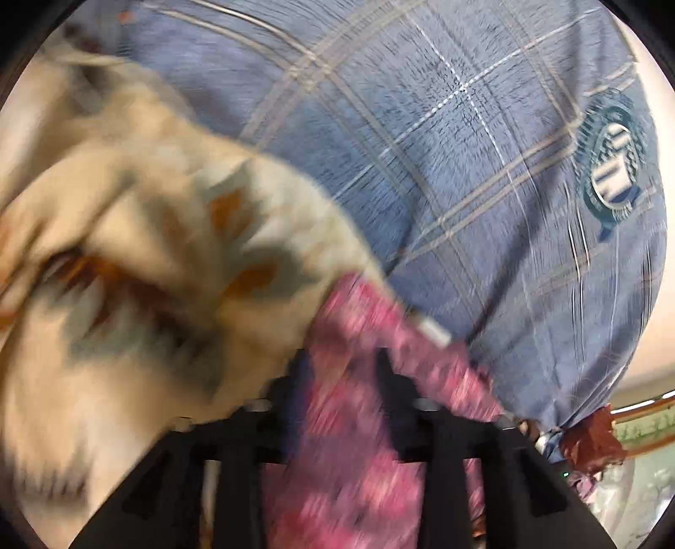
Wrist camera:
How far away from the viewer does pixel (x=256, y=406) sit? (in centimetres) 7.2 centimeters
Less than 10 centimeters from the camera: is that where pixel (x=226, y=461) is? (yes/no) yes
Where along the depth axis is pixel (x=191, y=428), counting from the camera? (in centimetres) 6.1 centimeters
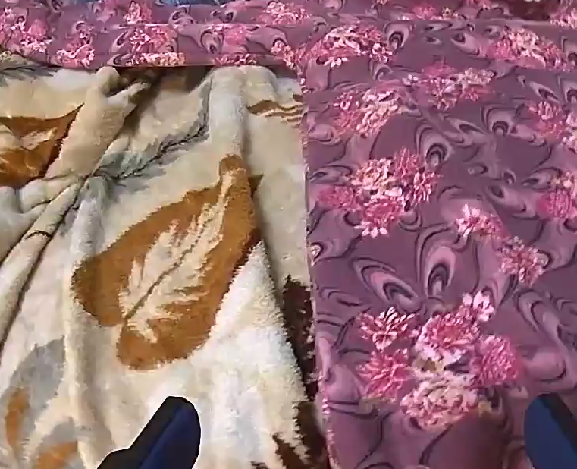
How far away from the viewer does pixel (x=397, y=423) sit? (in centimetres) 13.7 centimeters
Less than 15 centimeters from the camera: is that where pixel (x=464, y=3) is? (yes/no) no
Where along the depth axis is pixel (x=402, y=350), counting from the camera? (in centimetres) 15.0 centimeters
